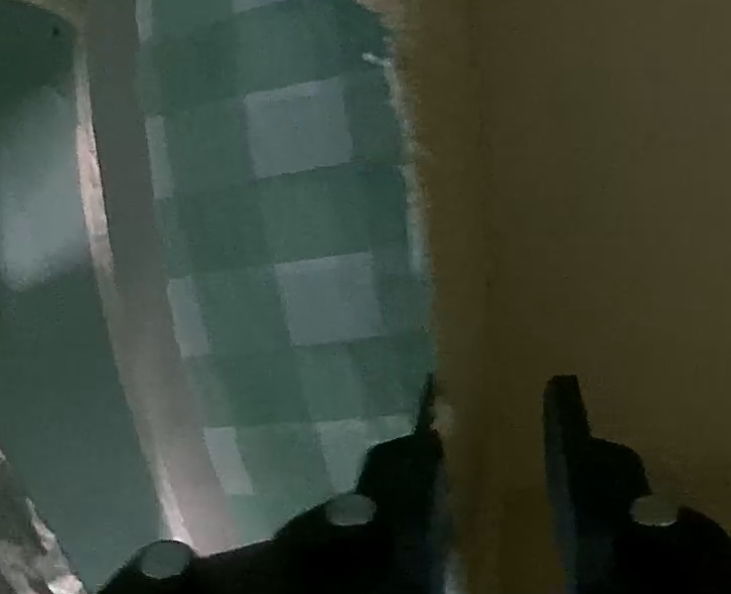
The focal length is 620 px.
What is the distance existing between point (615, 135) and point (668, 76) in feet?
0.09

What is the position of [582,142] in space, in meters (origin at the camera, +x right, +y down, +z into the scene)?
(0.069, -0.050, 0.186)

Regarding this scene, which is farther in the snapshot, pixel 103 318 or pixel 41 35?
pixel 103 318

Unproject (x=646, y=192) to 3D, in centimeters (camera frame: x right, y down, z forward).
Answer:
(9.1, -3.4, 18.4)

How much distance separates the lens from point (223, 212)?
0.705ft

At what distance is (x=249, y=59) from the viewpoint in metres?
0.20

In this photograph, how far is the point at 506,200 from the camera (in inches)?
7.62

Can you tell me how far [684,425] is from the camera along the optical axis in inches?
7.72

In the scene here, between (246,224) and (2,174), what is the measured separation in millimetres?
340

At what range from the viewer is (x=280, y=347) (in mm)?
221

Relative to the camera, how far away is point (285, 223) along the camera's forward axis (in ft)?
0.69

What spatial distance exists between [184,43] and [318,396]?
13.6cm

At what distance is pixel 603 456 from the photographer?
94 millimetres

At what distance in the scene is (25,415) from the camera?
16.56 inches

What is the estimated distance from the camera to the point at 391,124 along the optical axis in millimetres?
194

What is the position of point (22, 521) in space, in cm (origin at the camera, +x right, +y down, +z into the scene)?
(-22.5, 14.4, 33.4)

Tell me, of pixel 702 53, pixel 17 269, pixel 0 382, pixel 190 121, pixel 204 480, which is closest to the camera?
pixel 702 53

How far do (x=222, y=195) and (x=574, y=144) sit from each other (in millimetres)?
122

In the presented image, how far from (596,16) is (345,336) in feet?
0.45

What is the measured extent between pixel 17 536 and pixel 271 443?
9.19 inches

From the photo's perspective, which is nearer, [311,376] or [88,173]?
[311,376]

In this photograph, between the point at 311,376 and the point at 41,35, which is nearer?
the point at 311,376

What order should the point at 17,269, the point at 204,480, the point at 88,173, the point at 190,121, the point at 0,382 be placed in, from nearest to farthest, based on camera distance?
the point at 190,121
the point at 204,480
the point at 0,382
the point at 17,269
the point at 88,173
